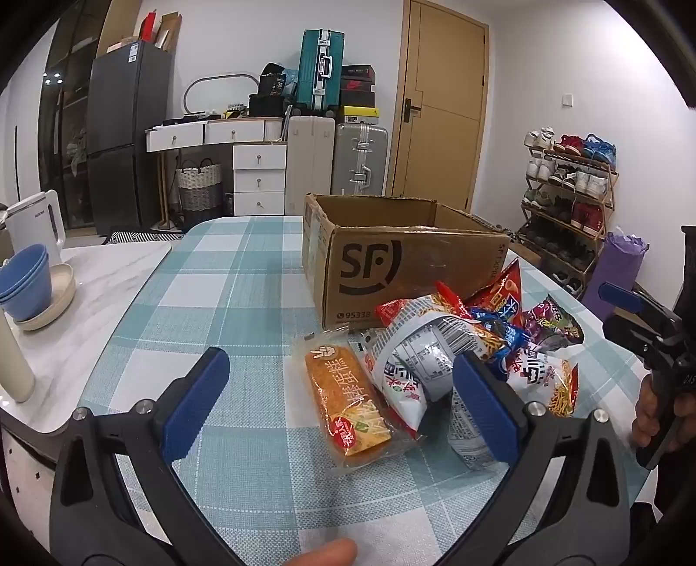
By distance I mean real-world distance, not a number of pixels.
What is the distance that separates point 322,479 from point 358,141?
2019 mm

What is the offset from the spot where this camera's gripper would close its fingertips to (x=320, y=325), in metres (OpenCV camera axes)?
(-0.026, 0.030, 0.199)

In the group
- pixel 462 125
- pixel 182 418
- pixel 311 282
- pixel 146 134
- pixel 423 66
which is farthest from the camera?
pixel 462 125

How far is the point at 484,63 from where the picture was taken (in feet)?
7.496

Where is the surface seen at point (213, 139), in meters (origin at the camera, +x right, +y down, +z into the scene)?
(-0.966, -1.005, 1.672)

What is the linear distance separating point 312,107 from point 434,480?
211.1cm

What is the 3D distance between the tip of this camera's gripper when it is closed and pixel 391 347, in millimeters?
72

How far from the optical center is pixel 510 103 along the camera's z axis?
7.455 ft

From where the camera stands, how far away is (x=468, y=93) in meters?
2.498

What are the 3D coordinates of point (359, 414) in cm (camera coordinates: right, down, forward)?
(1.3, 10.4, 17.7)

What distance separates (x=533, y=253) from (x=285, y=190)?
7.032ft

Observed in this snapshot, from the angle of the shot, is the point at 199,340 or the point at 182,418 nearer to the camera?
the point at 182,418

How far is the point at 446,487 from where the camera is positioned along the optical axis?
15.1cm

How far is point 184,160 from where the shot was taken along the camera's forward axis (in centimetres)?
191.4

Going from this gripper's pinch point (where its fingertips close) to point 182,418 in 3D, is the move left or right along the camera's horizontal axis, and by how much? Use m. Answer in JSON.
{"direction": "left", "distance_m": 0.049}

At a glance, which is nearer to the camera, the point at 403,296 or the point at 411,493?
the point at 411,493

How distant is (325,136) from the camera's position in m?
1.766

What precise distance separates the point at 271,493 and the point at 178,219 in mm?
2443

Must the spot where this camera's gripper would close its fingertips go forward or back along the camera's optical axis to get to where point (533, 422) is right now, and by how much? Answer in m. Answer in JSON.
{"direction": "back", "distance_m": 0.076}

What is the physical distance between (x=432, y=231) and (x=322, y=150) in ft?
5.839

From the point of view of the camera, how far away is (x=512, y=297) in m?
0.279

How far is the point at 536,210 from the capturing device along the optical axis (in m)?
1.871

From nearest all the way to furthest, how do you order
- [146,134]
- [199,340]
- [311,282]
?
[199,340]
[311,282]
[146,134]

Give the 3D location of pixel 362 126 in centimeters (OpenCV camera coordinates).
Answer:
(15.5, -110.1, 178.5)

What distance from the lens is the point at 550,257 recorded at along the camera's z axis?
1745mm

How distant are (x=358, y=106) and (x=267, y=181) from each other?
3.192 feet

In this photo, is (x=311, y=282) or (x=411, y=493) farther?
(x=311, y=282)
